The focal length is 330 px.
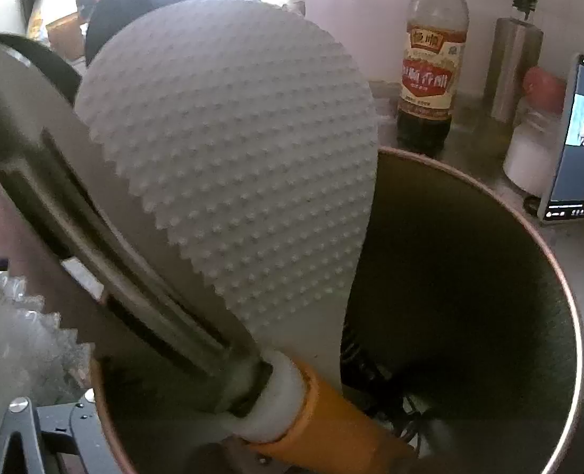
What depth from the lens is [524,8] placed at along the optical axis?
211 mm

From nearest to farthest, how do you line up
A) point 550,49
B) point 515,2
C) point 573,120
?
1. point 573,120
2. point 515,2
3. point 550,49

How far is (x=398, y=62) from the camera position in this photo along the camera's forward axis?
33.6 cm

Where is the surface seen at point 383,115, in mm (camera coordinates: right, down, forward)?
(112, -152, 377)

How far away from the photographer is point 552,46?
25.4 cm

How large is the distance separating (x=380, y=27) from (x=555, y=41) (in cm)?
22.9

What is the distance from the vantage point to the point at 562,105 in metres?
0.193

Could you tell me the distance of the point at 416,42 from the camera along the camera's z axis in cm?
25.9

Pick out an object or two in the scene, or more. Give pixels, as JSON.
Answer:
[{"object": "holder", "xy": [512, 333]}]

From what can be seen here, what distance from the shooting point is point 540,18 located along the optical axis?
0.777 ft

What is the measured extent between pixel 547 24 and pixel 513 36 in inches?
3.63

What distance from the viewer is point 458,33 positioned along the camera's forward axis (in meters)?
0.239

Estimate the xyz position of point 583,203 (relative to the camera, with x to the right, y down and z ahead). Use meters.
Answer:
(0.275, -0.031, 0.218)

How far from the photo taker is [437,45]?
9.80 inches

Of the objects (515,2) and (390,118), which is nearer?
(515,2)

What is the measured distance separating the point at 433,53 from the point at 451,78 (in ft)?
0.113

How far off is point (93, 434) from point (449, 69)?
16.63 inches
